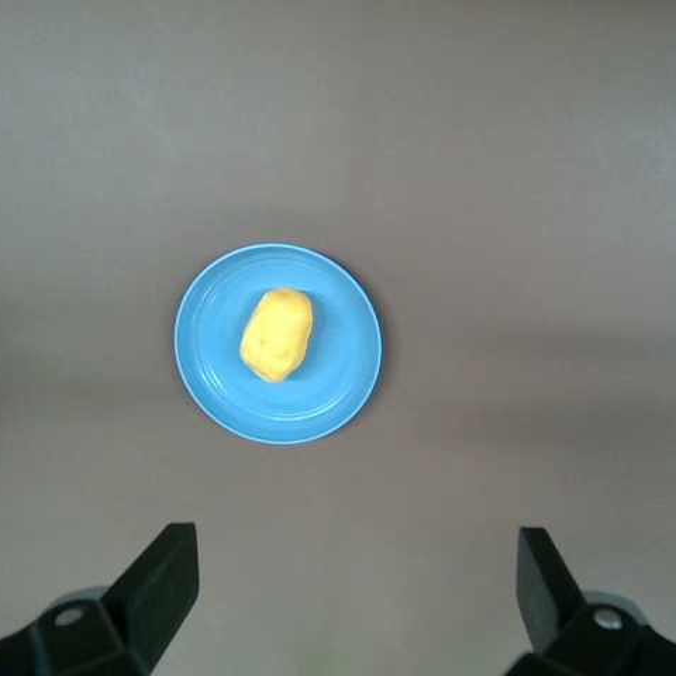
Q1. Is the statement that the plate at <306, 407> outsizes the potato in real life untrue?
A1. No.

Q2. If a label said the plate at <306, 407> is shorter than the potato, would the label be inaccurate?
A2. Yes.

